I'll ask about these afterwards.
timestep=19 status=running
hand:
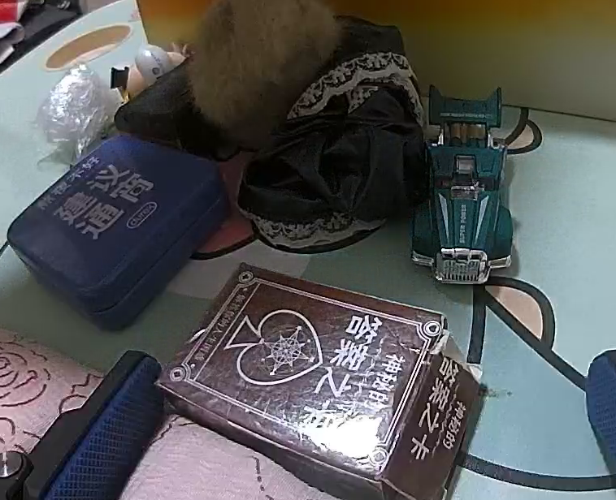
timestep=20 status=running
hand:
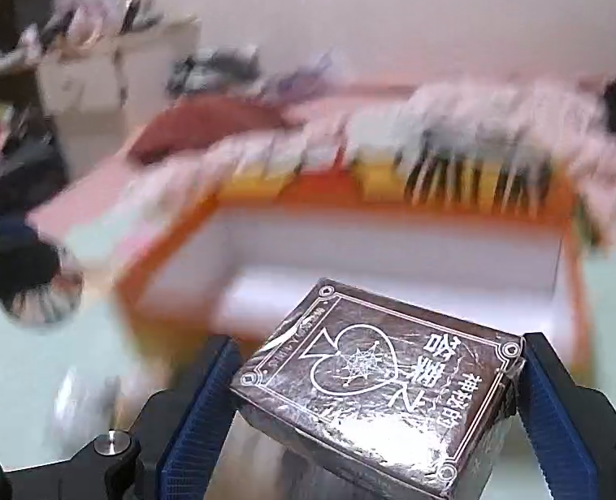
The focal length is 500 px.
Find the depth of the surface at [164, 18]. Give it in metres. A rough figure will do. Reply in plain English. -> The surface at [164, 18] sits 1.68 m from the camera.
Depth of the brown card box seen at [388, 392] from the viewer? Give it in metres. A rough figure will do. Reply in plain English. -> From where the picture was taken, the brown card box seen at [388, 392] is about 0.09 m away.
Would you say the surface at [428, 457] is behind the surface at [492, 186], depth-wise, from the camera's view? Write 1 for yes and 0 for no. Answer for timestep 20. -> 0
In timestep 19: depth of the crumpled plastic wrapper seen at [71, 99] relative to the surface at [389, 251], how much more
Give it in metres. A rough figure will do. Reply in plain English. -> Seen from the camera, the crumpled plastic wrapper seen at [71, 99] lies further off than the surface at [389, 251] by about 0.07 m.
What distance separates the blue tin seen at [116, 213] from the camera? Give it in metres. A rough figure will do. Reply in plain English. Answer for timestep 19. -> Looking through the camera, the blue tin seen at [116, 213] is about 0.15 m away.
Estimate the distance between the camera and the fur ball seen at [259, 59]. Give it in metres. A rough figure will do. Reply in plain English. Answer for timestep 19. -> The range from the camera to the fur ball seen at [259, 59] is 0.14 m.
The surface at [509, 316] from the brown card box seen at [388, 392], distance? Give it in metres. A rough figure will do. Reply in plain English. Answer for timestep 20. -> The distance separating the surface at [509, 316] and the brown card box seen at [388, 392] is roughly 0.21 m.
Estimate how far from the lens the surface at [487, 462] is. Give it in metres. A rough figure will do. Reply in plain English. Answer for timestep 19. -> Seen from the camera, the surface at [487, 462] lies at a depth of 0.10 m.
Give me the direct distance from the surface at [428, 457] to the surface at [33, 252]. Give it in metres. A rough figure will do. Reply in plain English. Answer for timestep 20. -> Going straight from the surface at [428, 457] to the surface at [33, 252] covers 0.13 m.
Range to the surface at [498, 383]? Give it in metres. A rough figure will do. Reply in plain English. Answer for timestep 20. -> Along the camera's viewing axis, the surface at [498, 383] is 0.09 m out.
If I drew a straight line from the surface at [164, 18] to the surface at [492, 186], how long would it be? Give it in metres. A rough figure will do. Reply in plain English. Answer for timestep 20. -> Taking depth into account, the surface at [164, 18] and the surface at [492, 186] are 1.70 m apart.
